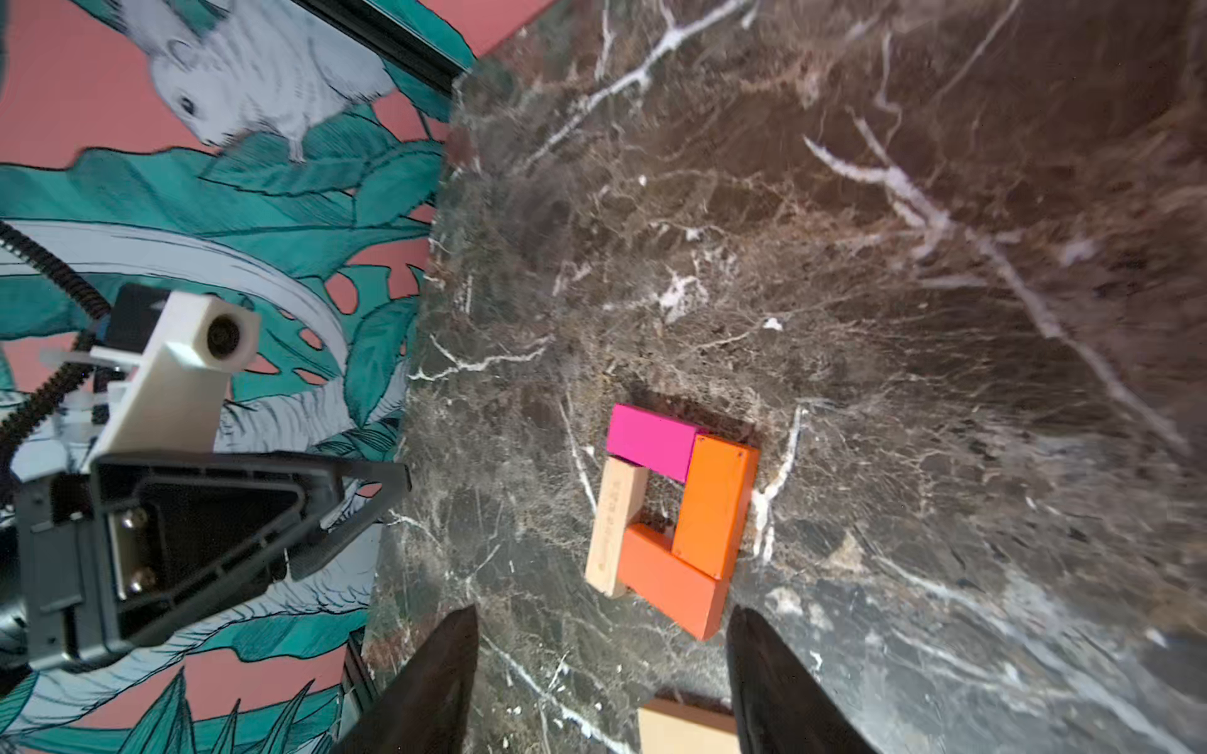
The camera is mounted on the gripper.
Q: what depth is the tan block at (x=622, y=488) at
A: 25.0 cm.
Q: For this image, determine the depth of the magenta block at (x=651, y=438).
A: 23.8 cm.
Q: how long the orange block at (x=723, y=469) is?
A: 6.1 cm.
